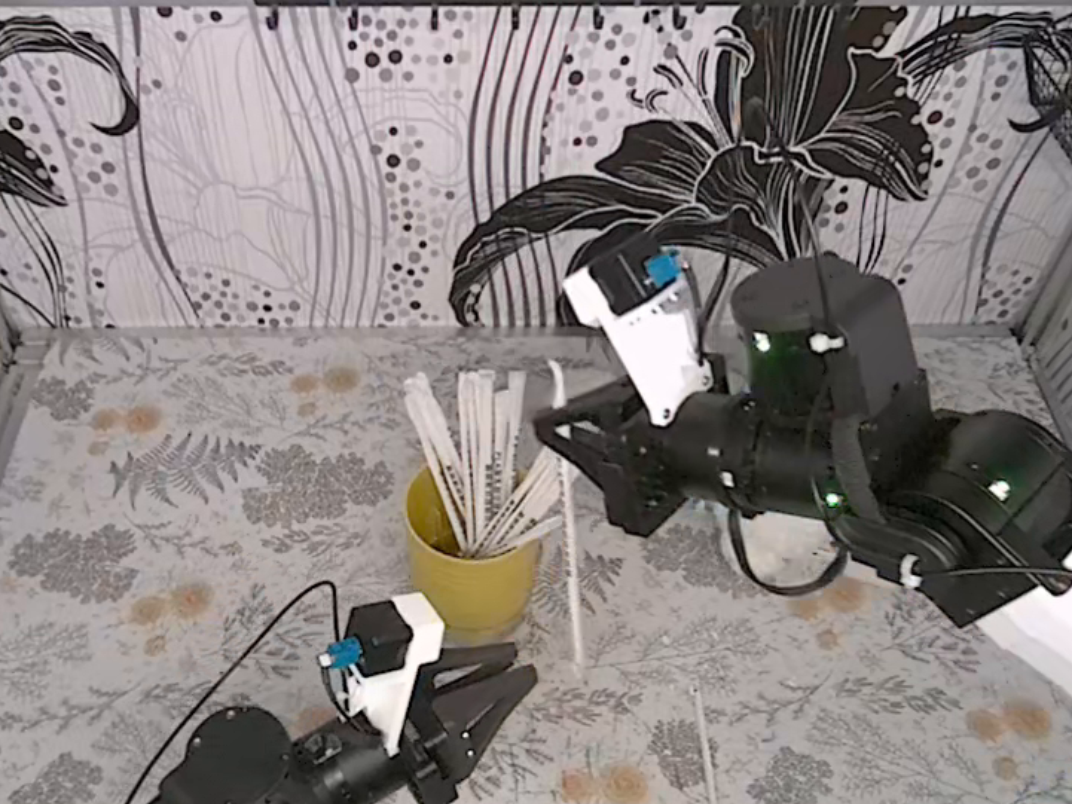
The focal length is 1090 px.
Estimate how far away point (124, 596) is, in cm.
102.5
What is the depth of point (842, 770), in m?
0.907
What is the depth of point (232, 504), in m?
1.089
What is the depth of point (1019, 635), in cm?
45.0
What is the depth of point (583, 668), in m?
0.971
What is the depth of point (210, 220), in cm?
116.0
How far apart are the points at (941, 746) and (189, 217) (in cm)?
88.8
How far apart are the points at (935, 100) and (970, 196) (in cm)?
13.4
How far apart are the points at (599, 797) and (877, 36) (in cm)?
73.4
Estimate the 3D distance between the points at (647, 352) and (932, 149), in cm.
71.7
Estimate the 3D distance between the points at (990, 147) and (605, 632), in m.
0.632
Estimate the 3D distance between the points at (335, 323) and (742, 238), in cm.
46.9
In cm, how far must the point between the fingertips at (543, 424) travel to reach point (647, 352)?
11.4
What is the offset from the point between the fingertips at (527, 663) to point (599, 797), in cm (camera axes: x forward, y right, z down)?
20.0, 7.2, 15.3
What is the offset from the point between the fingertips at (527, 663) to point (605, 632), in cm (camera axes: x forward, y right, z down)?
30.0, 9.0, 3.5
